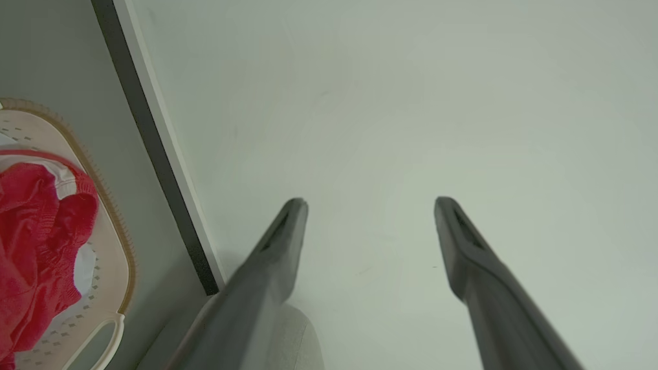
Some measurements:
1. Which is farther from the spot the photo was taken from, the surface at (354, 134) or the surface at (213, 185)?
the surface at (213, 185)
2. Depth to the surface at (85, 134), please. No need to be exact. Write numbers in words.
five hundred forty-five millimetres
3. Compute the depth of the surface at (400, 297) in camera coordinates. No need to be exact. Write numbers in words.
seven hundred eighty-six millimetres
4. How far does the camera sit from the surface at (485, 193)? No need to be exact. Write numbers in words.
five hundred ninety-one millimetres
5. Which has the larger depth value, the surface at (325, 343) or the surface at (615, 187)?
the surface at (325, 343)
6. Judging from the image, how far is the surface at (400, 297) from the surface at (615, 187)? No need to be exact. Write numbers in words.
five hundred twenty-one millimetres
